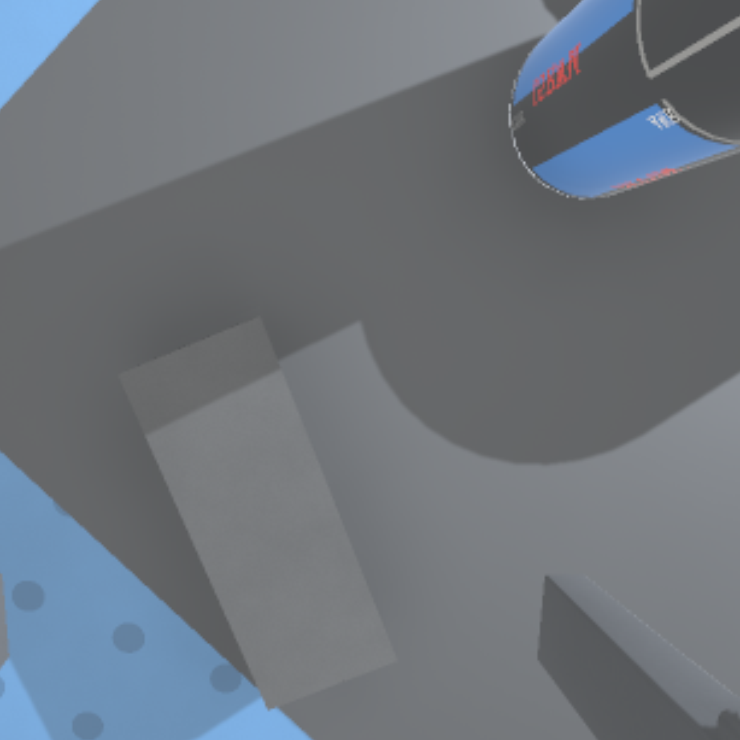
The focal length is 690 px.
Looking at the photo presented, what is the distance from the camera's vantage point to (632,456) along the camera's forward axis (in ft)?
0.83

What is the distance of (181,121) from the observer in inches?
8.61

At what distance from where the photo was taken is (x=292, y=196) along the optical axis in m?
0.23

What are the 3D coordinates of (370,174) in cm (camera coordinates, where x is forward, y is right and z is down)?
(23.0, -0.2, -6.1)

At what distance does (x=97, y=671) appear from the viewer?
226 millimetres

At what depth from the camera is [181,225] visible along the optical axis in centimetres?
22.1

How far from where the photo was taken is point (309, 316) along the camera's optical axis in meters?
0.23

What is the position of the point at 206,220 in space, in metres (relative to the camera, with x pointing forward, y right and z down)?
(0.222, -0.054, -0.047)

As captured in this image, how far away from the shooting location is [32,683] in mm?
223

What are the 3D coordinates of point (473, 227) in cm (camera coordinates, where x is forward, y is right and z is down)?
(23.7, 3.1, -4.5)

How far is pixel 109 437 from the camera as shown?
22.1 centimetres

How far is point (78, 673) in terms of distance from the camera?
8.87 inches

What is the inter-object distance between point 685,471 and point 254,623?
0.16 m
